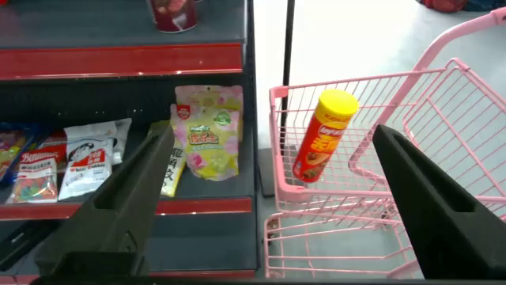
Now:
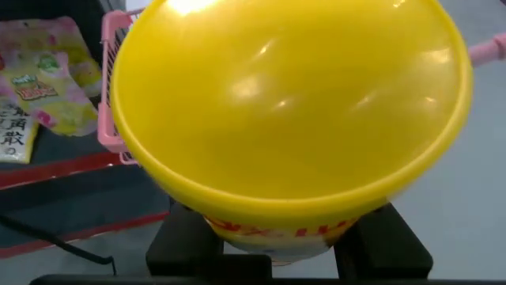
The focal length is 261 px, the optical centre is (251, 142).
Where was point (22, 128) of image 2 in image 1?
[173, 166]
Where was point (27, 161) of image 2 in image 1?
[172, 195]
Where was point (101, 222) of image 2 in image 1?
[189, 268]
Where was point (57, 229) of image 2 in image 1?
[149, 266]
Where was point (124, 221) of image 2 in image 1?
[210, 272]
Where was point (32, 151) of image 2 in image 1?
[177, 187]
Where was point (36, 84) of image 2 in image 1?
[207, 133]
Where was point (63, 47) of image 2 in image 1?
[226, 107]
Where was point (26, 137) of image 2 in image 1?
[175, 174]
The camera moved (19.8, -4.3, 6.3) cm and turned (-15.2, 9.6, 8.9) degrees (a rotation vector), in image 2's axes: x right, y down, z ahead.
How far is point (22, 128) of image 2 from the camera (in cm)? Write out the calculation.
Same point in image 1: (173, 166)
Lens distortion: small
Without the rotation = (173, 166) rotated by (15.2, -9.6, -8.9) degrees = (121, 112)
Disparity in x = 121 − 22 = 99 px
Pixels from centre = 121 − 251 = -130 px
Depth = (focal length × move right − pixels from centre × move ahead) ÷ disparity = (261 × 19.8 − (-130) × 6.3) ÷ 99 = (5167.8 − (-819)) ÷ 99 = 5986.8 ÷ 99 = 60.5 cm
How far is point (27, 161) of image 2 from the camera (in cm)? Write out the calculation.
Same point in image 1: (172, 195)
Lens distortion: small
Without the rotation = (172, 195) rotated by (15.2, -9.6, -8.9) degrees = (128, 142)
Disparity in x = 128 − 27 = 101 px
Pixels from centre = 128 − 251 = -123 px
Depth = (focal length × move right − pixels from centre × move ahead) ÷ disparity = (261 × 19.8 − (-123) × 6.3) ÷ 101 = (5167.8 − (-774.9)) ÷ 101 = 5942.7 ÷ 101 = 58.8 cm
